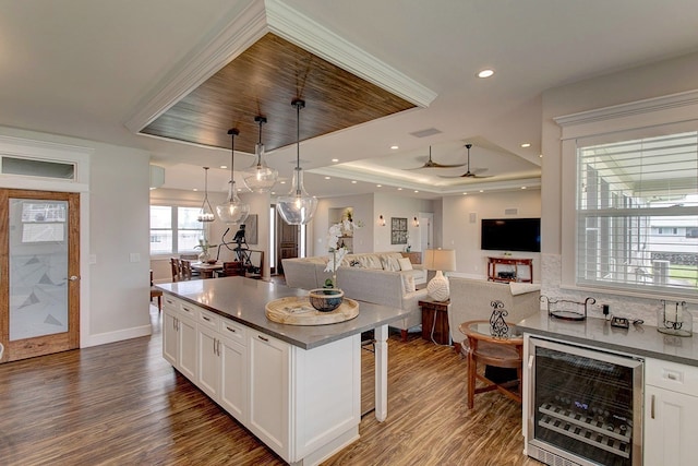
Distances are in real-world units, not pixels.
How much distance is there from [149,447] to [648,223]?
3876 mm

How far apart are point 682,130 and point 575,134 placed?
59cm

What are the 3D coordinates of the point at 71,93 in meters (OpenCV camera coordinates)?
(-2.42, -1.22, 2.87)

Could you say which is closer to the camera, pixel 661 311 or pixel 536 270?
pixel 661 311

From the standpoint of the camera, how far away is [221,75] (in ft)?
7.73

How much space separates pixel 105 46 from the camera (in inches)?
85.0

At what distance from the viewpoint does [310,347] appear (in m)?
1.87

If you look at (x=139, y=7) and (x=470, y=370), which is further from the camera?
(x=470, y=370)

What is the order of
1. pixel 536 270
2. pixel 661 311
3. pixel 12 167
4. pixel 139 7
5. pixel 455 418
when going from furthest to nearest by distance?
pixel 536 270 → pixel 12 167 → pixel 455 418 → pixel 661 311 → pixel 139 7

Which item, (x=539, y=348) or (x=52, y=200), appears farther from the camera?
(x=52, y=200)

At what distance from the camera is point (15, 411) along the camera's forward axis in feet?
9.19

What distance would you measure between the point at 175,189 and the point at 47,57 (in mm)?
8133

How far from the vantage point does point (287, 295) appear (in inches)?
128

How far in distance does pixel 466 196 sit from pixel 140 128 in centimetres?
913

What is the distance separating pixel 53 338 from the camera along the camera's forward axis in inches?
164

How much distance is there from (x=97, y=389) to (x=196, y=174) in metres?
5.39

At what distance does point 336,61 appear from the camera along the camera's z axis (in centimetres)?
216

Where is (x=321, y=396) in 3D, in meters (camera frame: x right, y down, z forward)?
(-0.18, 1.08, 2.17)

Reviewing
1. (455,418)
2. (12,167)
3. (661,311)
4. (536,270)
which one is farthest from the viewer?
(536,270)

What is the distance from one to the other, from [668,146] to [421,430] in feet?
8.82

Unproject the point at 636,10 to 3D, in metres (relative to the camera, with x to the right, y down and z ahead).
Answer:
(1.56, -1.21, 1.79)

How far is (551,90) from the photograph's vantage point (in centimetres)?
274

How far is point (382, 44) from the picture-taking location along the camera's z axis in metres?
2.14
